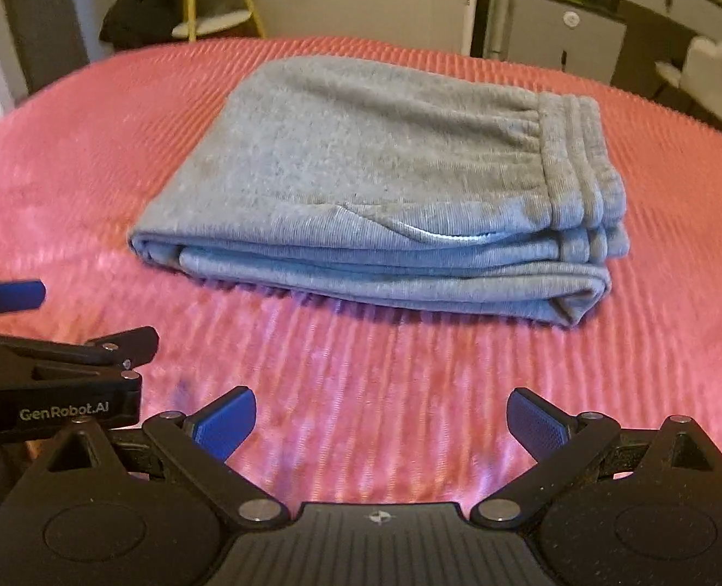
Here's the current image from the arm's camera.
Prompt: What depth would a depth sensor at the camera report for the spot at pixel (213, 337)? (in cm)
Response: 24.7 cm

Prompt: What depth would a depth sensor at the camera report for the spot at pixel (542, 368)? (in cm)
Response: 23.1 cm

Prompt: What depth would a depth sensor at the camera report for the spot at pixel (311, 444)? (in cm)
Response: 20.7 cm

